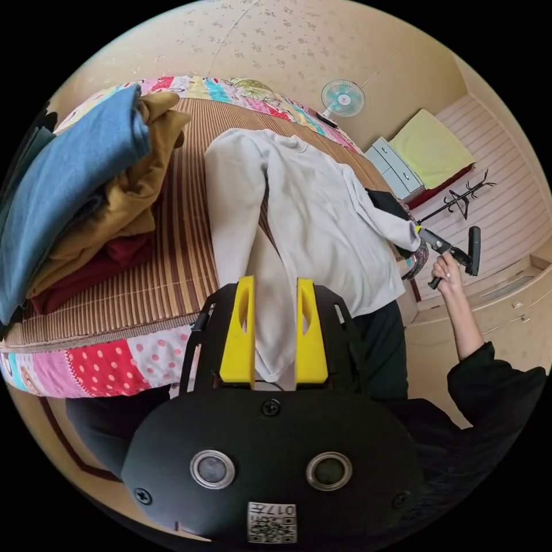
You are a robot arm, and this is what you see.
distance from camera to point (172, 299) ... 24 centimeters
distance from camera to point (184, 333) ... 24 centimeters
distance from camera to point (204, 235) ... 30 centimeters
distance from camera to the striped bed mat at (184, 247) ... 28 centimeters
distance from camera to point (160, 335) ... 22 centimeters
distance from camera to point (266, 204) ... 38 centimeters
